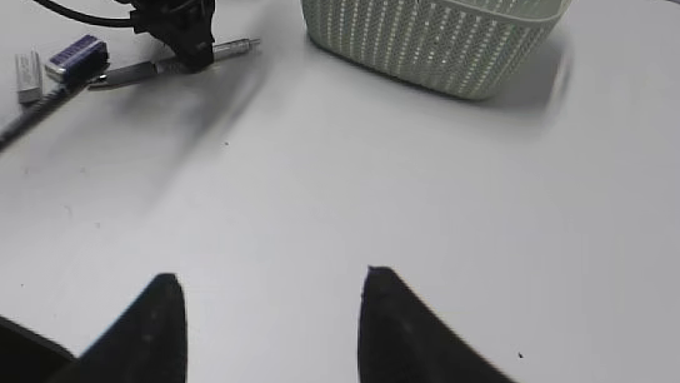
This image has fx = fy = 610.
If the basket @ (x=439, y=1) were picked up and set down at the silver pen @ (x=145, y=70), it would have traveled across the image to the left.
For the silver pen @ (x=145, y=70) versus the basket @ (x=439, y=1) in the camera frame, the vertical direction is down.
